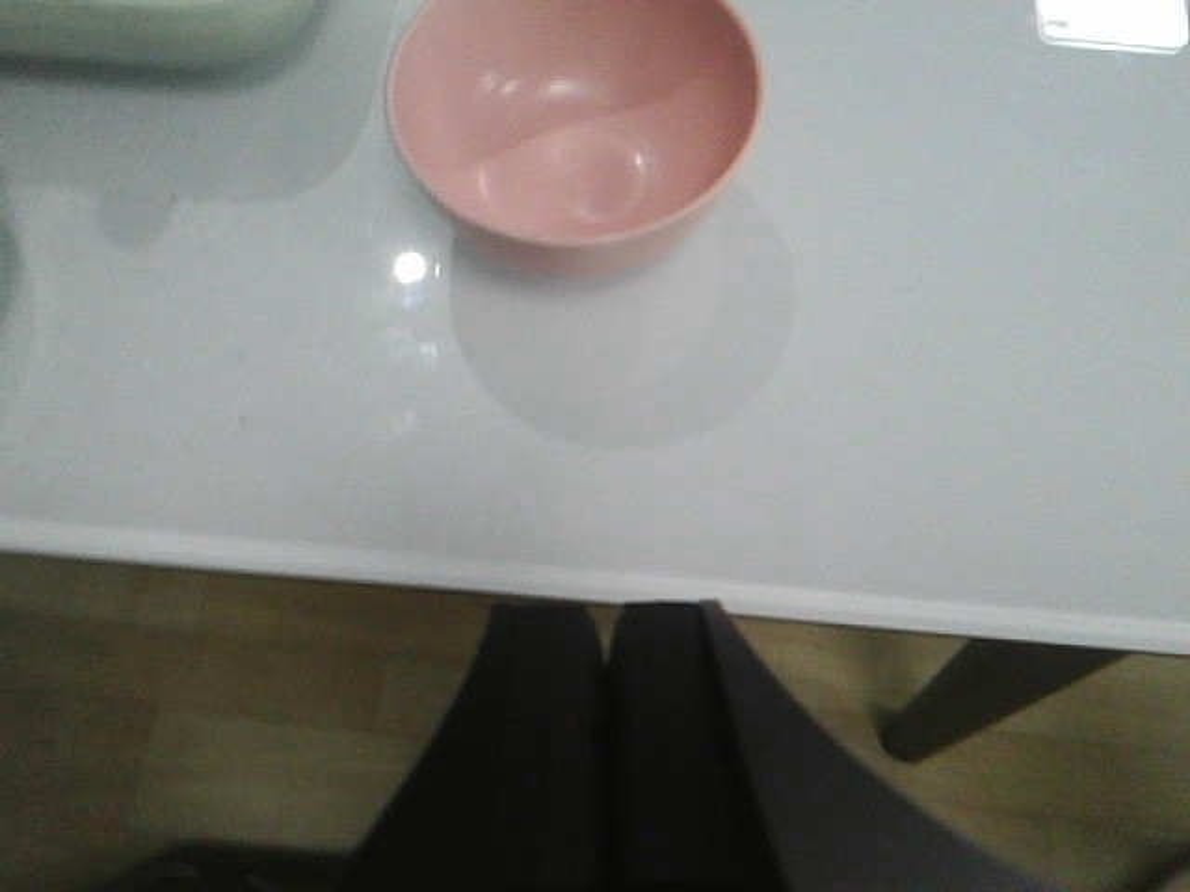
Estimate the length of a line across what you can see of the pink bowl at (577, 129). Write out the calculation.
Actual size ≈ 12.6 cm
Opposite edges: (393, 135), (752, 135)
Size in the image = 752 - 393 = 359 px
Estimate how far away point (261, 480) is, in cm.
33.3
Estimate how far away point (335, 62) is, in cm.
41.0
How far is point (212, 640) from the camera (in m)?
1.069
